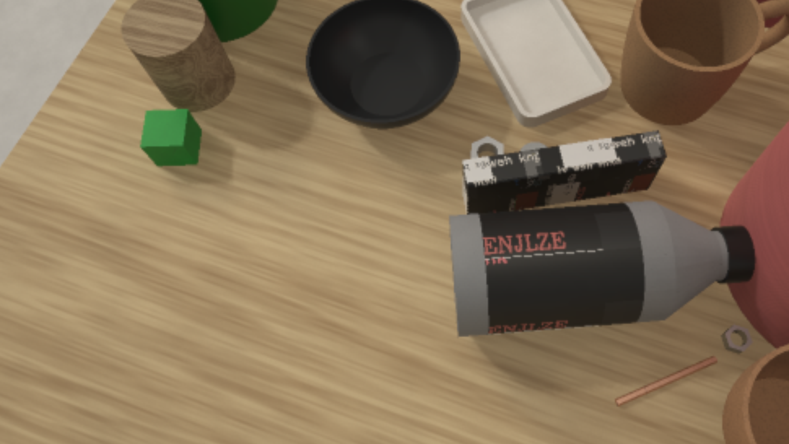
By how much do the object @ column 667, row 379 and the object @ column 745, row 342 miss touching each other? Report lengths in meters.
0.008 metres
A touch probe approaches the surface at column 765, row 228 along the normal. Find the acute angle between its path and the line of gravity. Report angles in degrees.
90°
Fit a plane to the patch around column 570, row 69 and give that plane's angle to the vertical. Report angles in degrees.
90°
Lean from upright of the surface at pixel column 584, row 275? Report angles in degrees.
63°
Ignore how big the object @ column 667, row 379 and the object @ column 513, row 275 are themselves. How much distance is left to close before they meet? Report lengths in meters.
0.031 metres
